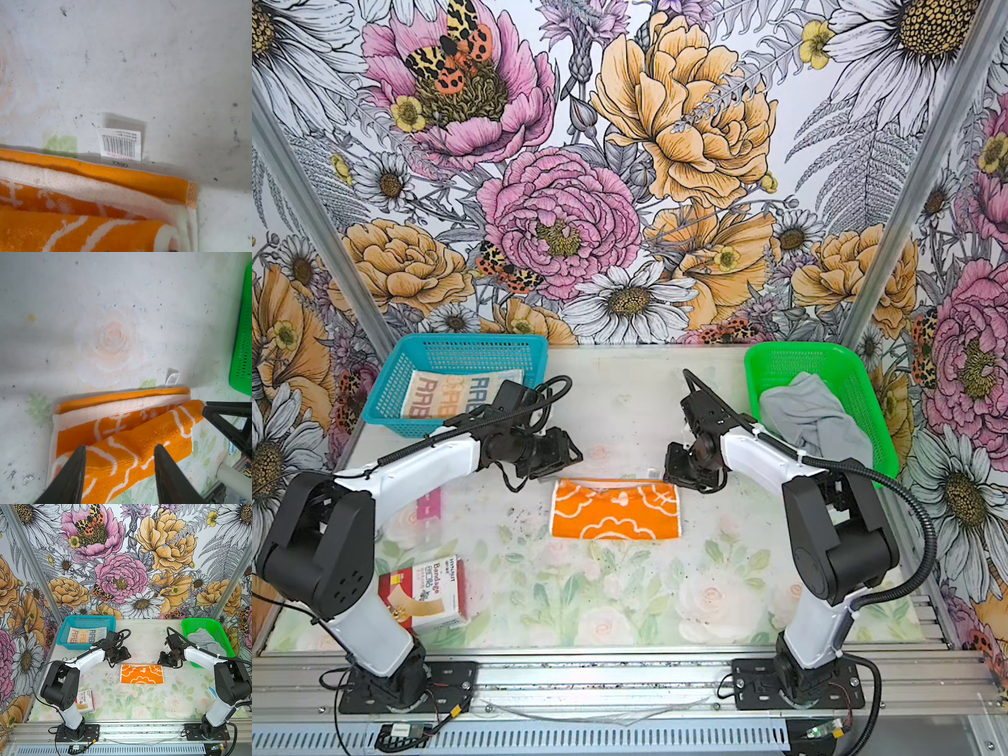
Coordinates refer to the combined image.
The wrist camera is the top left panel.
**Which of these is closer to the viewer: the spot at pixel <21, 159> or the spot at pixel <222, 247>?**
Looks like the spot at pixel <222, 247>.

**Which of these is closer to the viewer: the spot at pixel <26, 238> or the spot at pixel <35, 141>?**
Looks like the spot at pixel <26, 238>.

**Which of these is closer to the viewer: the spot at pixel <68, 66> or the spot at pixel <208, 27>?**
Looks like the spot at pixel <208, 27>.

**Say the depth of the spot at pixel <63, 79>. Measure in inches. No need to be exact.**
It's 6 in away.

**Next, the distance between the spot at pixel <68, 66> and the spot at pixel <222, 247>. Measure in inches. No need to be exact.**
About 6 in apart.

